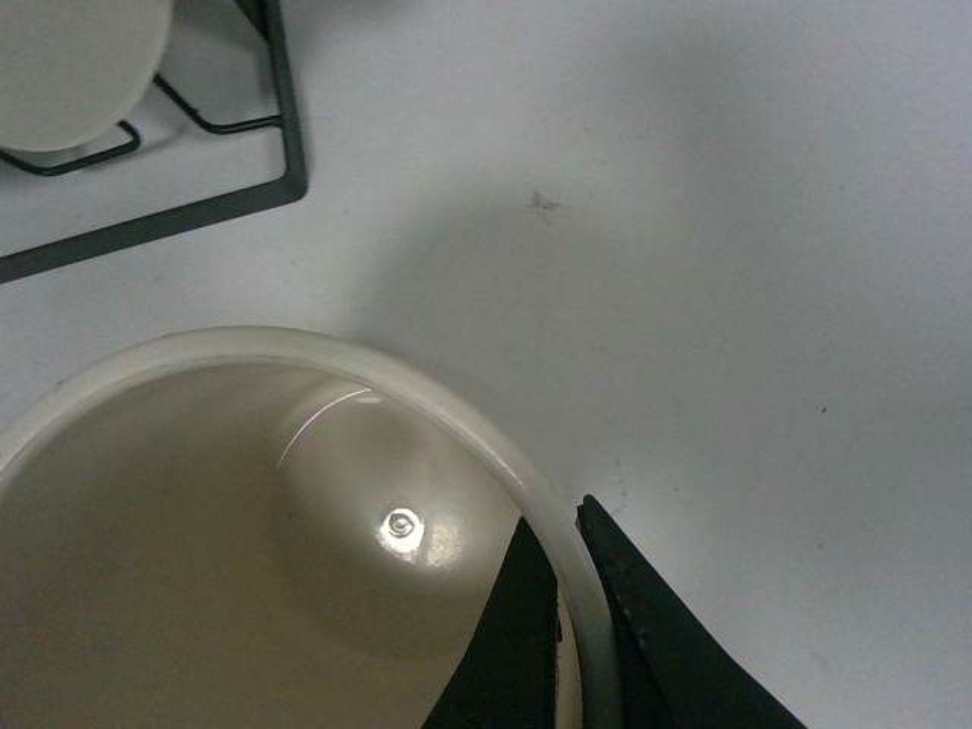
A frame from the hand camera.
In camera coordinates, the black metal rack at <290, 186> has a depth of 8.0 inches.
